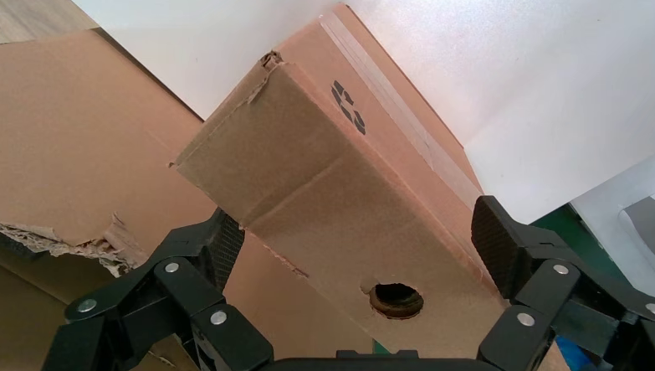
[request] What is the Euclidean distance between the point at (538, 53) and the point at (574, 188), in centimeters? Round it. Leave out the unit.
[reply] 16
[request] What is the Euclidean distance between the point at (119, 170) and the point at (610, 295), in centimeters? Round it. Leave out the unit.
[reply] 30
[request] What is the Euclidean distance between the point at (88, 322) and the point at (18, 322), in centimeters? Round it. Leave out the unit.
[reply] 45
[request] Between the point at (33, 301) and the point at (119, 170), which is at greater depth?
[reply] point at (33, 301)
